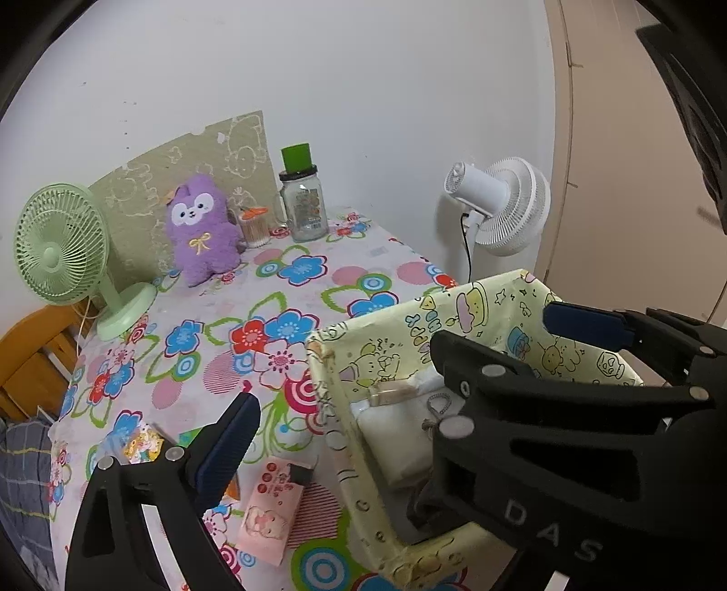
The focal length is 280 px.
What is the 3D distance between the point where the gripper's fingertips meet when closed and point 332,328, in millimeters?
64

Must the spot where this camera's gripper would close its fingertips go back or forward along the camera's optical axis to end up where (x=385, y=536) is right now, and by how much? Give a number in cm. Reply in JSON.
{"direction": "back", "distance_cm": 3.8}

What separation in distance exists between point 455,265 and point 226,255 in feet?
2.510

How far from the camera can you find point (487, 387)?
0.228 feet

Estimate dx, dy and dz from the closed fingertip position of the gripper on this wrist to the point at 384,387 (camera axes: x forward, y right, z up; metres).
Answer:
(0.090, 0.015, -0.021)

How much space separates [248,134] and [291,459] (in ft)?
1.957

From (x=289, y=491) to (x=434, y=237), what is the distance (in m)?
0.820

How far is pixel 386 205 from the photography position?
71.3 cm

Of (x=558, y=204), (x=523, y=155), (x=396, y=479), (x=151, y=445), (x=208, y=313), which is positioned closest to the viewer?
(x=396, y=479)

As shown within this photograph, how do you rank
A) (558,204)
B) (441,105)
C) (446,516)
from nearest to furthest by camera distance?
(446,516) → (441,105) → (558,204)

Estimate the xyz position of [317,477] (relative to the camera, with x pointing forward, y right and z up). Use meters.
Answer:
(0.201, -0.040, -0.131)

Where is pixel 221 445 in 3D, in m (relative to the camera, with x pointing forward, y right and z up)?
(0.078, -0.049, -0.043)

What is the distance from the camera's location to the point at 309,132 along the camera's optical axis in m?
0.517

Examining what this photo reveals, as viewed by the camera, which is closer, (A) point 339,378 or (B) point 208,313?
(A) point 339,378

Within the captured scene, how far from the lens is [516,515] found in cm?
4.2

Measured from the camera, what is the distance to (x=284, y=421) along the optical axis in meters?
0.244

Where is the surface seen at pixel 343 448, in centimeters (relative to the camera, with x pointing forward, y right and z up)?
(12.3, -1.1, -6.2)

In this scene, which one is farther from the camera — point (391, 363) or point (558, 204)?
point (558, 204)

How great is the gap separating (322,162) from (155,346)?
20.41 inches

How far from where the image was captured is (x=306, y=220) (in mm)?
492

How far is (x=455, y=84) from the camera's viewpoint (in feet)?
1.815

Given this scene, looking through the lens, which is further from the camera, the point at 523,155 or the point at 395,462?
the point at 523,155

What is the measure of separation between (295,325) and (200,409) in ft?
0.514

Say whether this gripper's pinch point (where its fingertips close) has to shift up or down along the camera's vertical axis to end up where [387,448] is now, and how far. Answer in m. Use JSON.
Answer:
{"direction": "down", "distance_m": 0.060}

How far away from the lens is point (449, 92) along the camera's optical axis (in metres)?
0.566

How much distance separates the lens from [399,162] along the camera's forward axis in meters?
0.651

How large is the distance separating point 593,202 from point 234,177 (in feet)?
3.821
